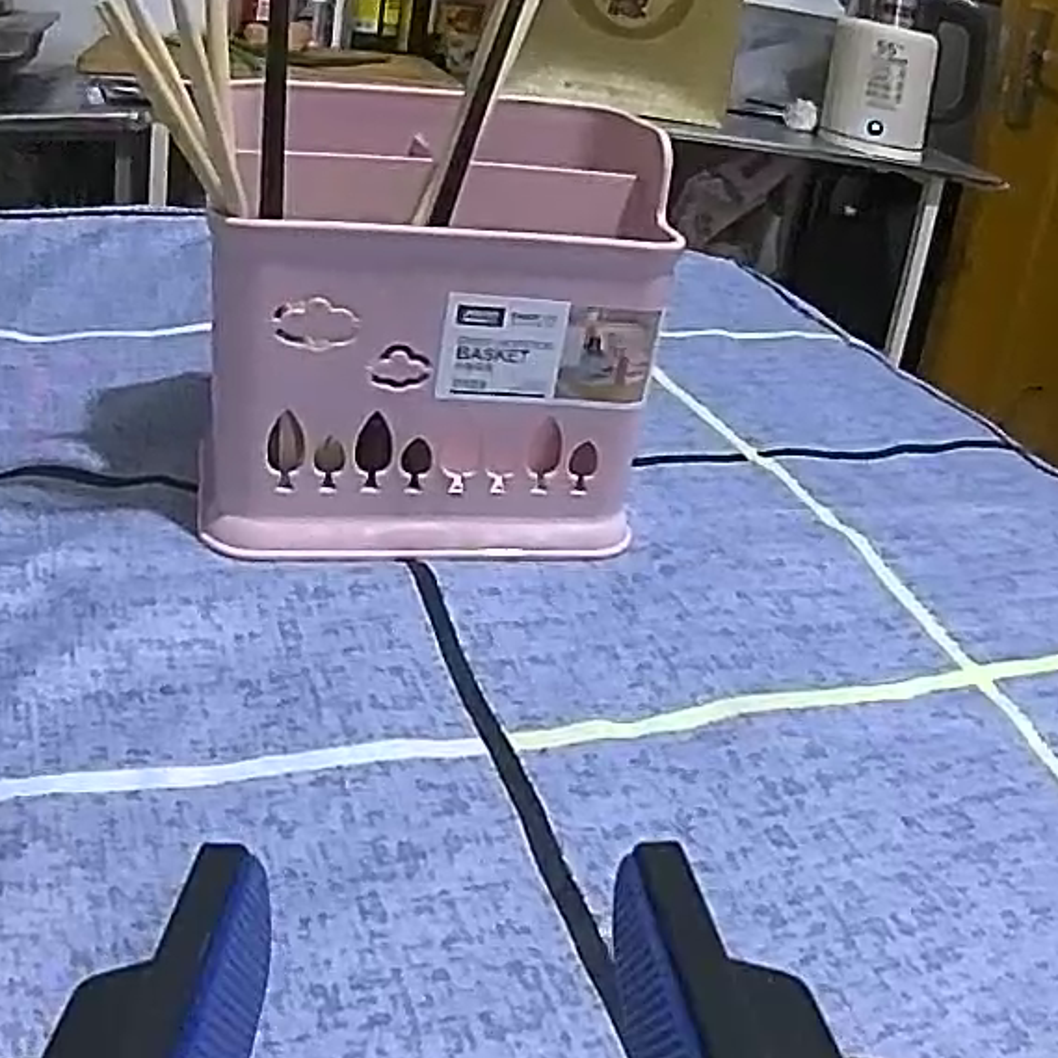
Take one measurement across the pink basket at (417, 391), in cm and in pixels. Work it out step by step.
Real size ≈ 13.8 cm
Edge pixels: (212, 317), (656, 335)
Size in pixels = √((656 - 212)² + (335 - 317)²) = 444 px
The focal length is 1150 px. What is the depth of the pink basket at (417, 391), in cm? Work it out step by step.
Distance = focal length × real size / size in pixels = 1150 × 13.8 / 444 = 35.7 cm
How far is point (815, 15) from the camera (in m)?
1.422
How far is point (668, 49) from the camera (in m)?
1.249
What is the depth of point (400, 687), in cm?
31.2
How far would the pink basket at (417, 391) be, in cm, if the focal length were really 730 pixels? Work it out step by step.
Distance = focal length × real size / size in pixels = 730 × 13.8 / 444 = 22.7 cm
